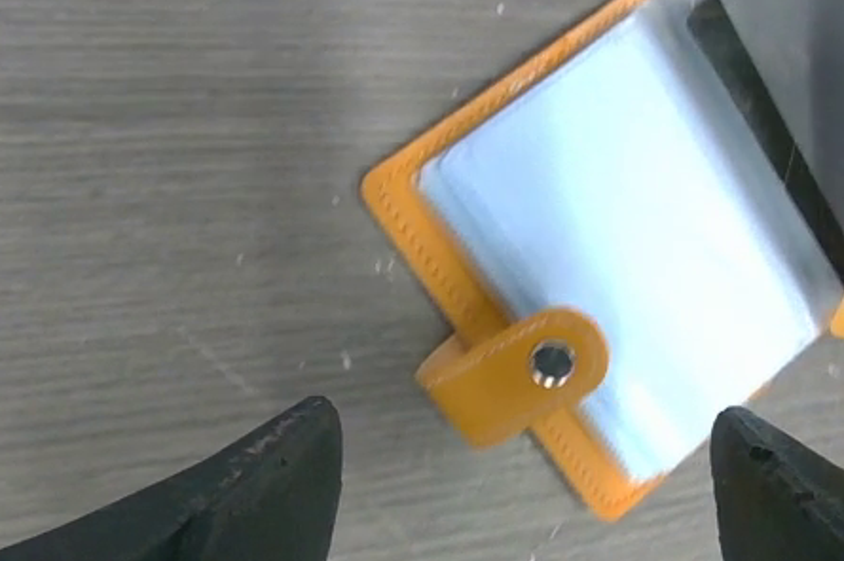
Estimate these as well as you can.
> Let me know the depth of the card holder at <478, 376>.
17.5 centimetres
> Is the card holder at <478, 376> on the gripper's line, within 4 centimetres? Return a boolean.
True
